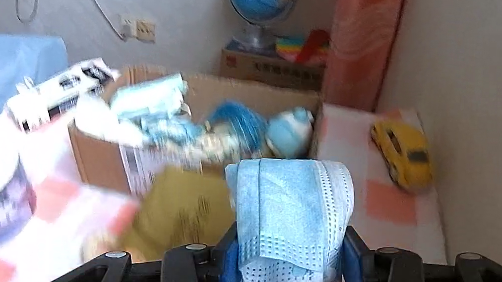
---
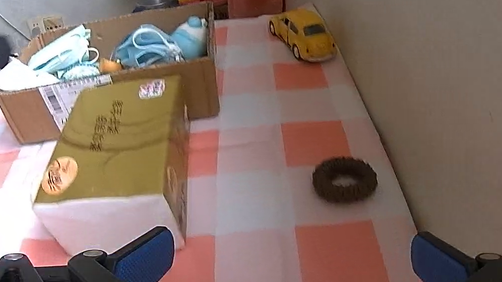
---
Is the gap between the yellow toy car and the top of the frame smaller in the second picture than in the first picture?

yes

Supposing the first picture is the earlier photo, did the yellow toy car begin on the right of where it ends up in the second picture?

yes

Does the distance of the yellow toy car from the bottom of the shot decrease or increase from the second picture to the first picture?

decrease

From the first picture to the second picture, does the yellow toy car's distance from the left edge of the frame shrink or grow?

shrink

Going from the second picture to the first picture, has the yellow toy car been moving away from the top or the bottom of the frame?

the top

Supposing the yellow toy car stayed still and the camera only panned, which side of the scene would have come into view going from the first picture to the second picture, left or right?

right

